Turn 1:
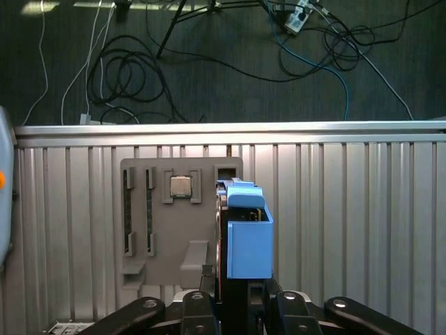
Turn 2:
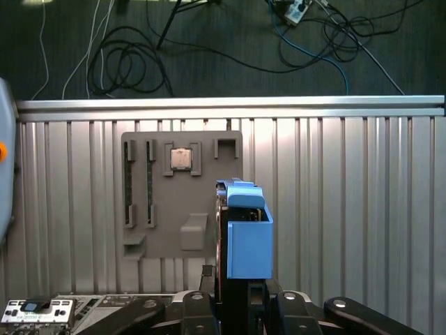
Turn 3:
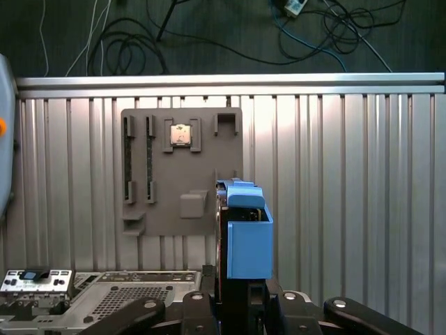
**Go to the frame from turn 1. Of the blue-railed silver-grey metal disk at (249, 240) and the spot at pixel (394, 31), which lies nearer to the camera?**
blue-railed silver-grey metal disk at (249, 240)

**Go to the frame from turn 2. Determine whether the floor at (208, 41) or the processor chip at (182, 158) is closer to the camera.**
processor chip

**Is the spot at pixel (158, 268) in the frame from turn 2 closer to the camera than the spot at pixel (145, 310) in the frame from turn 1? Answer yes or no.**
No.

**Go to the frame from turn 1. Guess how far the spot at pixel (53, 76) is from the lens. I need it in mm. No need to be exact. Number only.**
1323

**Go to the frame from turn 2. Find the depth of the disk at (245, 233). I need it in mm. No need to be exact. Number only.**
116

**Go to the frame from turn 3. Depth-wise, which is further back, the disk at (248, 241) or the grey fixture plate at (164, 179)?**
grey fixture plate

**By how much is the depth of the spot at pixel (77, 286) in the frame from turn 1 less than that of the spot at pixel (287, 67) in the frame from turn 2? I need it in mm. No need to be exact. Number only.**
841

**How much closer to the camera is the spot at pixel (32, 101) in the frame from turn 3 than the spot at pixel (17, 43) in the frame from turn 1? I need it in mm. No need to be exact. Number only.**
846

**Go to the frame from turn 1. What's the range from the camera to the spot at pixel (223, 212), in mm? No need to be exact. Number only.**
121

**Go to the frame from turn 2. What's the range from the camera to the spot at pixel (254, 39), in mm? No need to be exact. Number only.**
1318

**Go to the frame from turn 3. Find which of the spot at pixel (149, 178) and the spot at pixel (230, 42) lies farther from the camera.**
spot at pixel (230, 42)

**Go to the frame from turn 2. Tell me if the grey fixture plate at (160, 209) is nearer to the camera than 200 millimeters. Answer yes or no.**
No.

